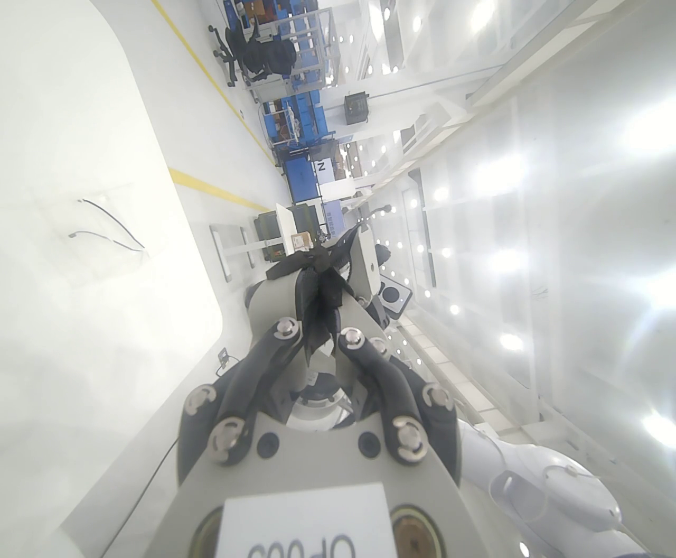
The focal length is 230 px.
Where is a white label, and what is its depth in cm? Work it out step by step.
Pixel: (341, 522)
Opposite edges: (222, 520), (390, 520)
Size in pixels = 390 − 222 = 168 px
True size ≈ 3.5 cm
Distance from the camera = focal length × true size / size in pixels = 230 × 3.5 / 168 = 4.8 cm
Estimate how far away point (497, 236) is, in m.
4.731
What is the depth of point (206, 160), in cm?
221.3
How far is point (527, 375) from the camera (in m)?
4.684
